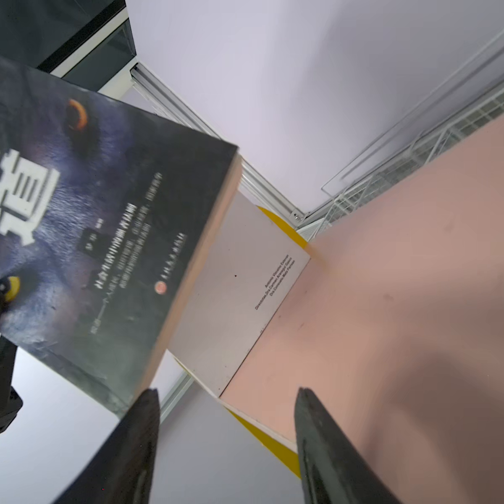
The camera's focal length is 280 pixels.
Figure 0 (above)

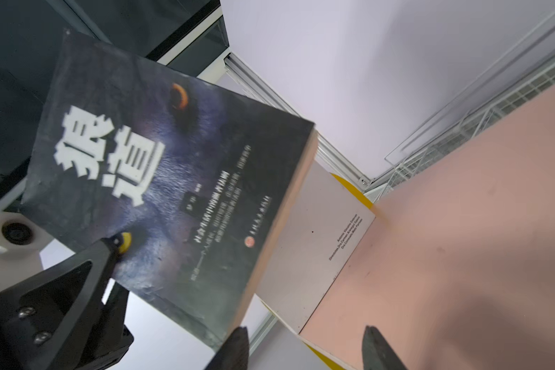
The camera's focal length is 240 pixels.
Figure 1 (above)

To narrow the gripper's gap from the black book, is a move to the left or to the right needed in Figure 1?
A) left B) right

A)

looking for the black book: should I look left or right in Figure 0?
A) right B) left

B)

